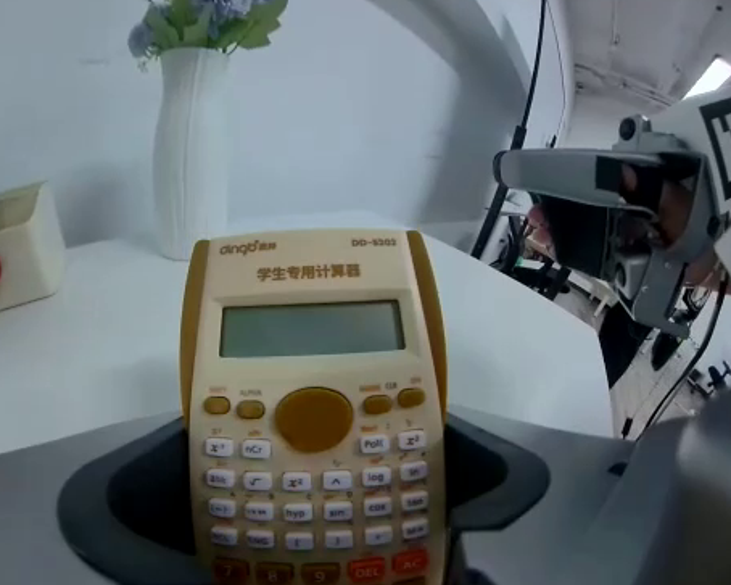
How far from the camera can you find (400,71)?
611 millimetres

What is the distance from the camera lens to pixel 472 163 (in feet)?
3.891

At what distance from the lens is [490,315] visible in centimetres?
32.1

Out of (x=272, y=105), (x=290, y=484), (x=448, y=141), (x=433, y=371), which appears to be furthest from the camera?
(x=448, y=141)

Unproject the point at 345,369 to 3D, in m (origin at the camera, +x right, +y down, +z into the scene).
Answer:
(-0.007, 0.028, 0.085)

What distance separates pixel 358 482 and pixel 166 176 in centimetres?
31.8

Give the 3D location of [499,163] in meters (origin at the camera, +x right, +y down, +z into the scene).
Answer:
(0.091, -0.082, 0.143)

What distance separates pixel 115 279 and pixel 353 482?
309 mm

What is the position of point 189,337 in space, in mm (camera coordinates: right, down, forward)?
(-67, 18, 78)

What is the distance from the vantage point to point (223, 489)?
6.2 cm

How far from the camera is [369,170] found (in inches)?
29.02

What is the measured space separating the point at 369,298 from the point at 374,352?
2.0 centimetres

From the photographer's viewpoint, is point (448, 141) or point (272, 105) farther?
point (448, 141)

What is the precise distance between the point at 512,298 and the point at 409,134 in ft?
2.308

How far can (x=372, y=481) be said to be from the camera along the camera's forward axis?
0.245 ft

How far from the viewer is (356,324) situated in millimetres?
91

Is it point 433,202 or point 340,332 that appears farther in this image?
point 433,202

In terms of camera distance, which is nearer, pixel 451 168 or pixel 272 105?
pixel 272 105

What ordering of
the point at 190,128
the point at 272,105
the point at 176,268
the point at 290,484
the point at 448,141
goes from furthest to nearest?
1. the point at 448,141
2. the point at 272,105
3. the point at 176,268
4. the point at 190,128
5. the point at 290,484

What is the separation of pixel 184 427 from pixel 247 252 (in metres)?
0.074

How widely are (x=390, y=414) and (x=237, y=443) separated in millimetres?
55

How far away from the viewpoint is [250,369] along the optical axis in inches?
3.11

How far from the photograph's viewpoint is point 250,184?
48.1cm
